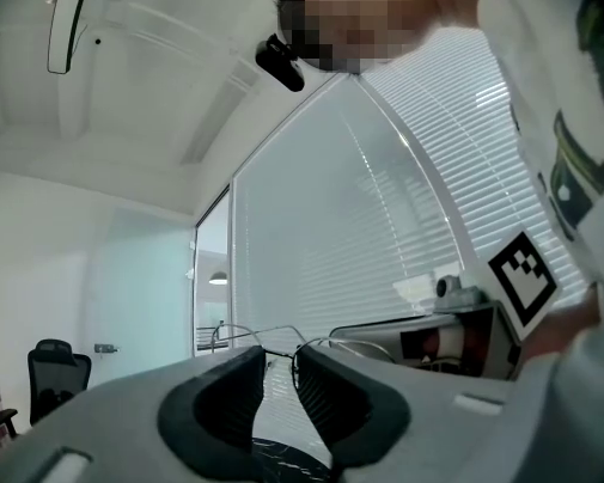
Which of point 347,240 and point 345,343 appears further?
point 347,240

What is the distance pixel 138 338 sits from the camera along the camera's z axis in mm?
1086

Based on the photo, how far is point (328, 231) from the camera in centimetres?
67.8

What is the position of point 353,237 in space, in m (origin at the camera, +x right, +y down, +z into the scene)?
(0.173, -0.016, 0.604)

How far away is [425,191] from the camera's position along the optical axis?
47.7 cm

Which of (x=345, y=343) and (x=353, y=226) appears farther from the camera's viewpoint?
(x=353, y=226)

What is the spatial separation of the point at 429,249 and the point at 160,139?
3.02 m

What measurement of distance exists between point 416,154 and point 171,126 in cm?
269.8

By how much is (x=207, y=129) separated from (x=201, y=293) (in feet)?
7.02

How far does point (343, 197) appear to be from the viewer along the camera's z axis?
0.67 metres

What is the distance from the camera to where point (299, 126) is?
37.74 inches

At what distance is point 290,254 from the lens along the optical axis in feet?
2.58

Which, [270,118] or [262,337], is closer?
[262,337]

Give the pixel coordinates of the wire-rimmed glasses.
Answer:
(340, 340)

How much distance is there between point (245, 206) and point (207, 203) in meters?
0.87

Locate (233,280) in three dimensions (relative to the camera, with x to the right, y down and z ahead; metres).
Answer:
(-0.423, 0.238, 1.050)

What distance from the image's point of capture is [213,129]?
2115 millimetres

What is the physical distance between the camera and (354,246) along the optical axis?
0.59m
